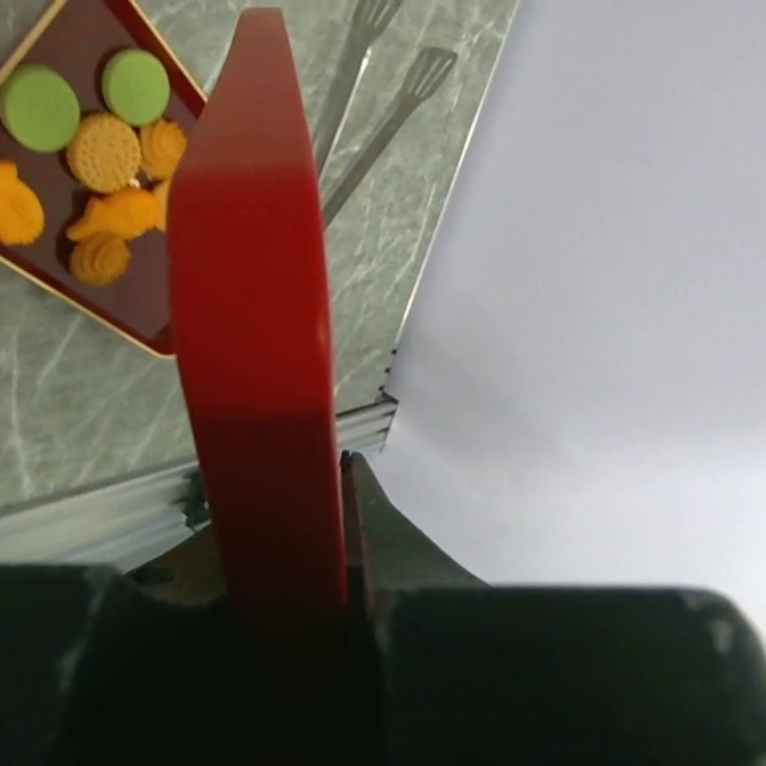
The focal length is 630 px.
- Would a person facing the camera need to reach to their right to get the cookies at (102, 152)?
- Yes
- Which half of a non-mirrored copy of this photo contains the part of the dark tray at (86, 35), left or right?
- Left
